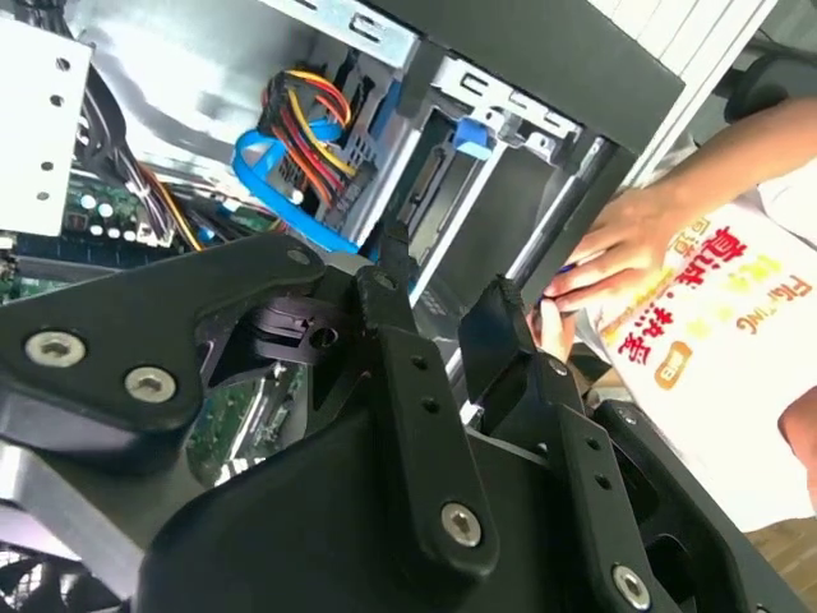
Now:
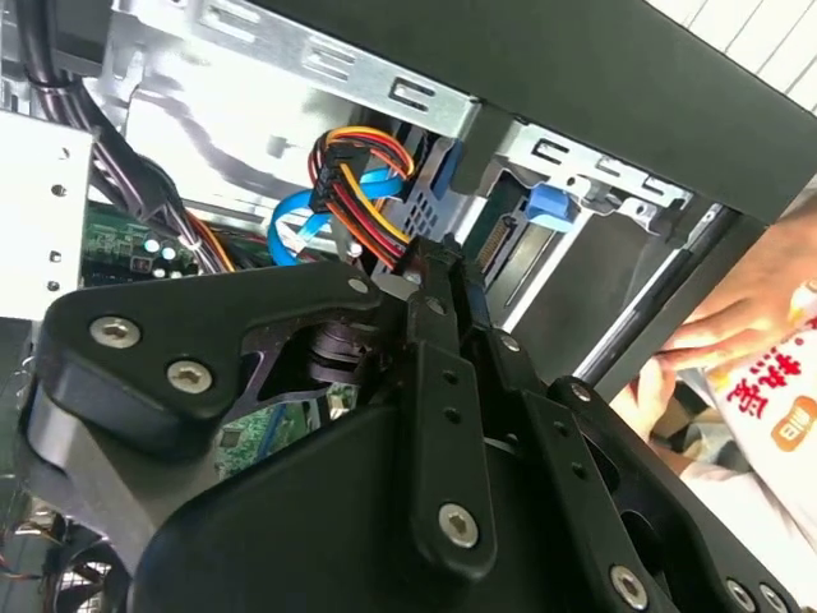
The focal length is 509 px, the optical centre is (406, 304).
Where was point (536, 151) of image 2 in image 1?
[463, 83]
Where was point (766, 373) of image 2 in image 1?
[648, 325]
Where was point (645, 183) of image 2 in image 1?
[546, 116]
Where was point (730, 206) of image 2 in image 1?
[610, 138]
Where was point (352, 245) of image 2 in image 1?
[294, 192]
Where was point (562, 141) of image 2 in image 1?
[482, 75]
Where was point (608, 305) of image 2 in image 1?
[520, 232]
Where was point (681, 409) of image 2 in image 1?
[580, 373]
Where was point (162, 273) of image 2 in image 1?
[100, 231]
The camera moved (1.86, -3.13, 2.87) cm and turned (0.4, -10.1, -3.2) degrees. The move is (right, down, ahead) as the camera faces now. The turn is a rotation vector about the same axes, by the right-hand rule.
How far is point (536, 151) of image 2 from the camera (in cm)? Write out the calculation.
In image 1: (463, 83)
Lens distortion: small
Without the rotation = (463, 83) rotated by (-0.4, 10.1, 3.2) degrees = (569, 85)
Parallax in y = 85 − 151 = -66 px
Pixels from centre = 85 − 304 = -219 px
Depth = (focal length × move down − pixels from centre × move ahead) ÷ parallax = (509 × (-3.13) − (-219) × 2.87) ÷ (-66) = (-1593.17 − (-628.53)) ÷ (-66) = -964.64 ÷ (-66) = 14.6 cm
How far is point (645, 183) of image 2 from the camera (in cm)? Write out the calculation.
In image 1: (546, 116)
Lens distortion: small
Without the rotation = (546, 116) rotated by (-0.4, 10.1, 3.2) degrees = (659, 118)
Parallax in y = 118 − 183 = -65 px
Pixels from centre = 118 − 304 = -186 px
Depth = (focal length × move down − pixels from centre × move ahead) ÷ parallax = (509 × (-3.13) − (-186) × 2.87) ÷ (-65) = (-1593.17 − (-533.82)) ÷ (-65) = -1059.35 ÷ (-65) = 16.3 cm
